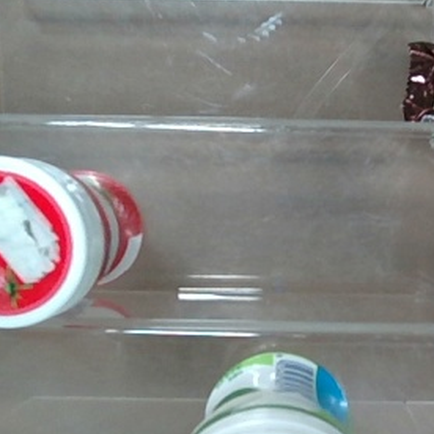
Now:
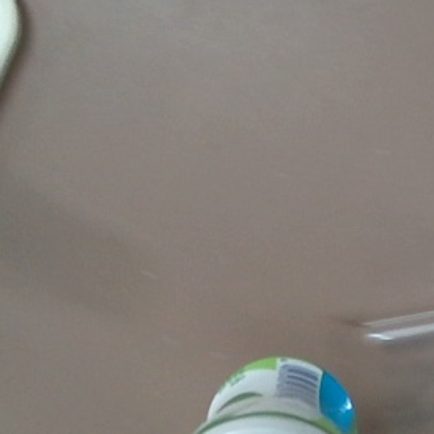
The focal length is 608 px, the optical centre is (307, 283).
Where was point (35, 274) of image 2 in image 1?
out of view
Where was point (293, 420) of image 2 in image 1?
moved
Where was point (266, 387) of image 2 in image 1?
moved
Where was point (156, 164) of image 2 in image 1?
out of view
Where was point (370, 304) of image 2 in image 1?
out of view
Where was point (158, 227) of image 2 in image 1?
out of view
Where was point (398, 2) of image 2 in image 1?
out of view
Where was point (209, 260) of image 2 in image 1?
out of view
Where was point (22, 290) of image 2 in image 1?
out of view
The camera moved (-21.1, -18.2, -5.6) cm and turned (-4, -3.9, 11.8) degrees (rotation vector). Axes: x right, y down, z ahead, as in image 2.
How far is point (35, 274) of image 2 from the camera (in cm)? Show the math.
In image 1: out of view, so can't triangulate
Estimated depth ≈ 39.0 cm
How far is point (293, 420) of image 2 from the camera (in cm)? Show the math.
In image 1: it moved, so can't triangulate
Estimated depth ≈ 14.2 cm
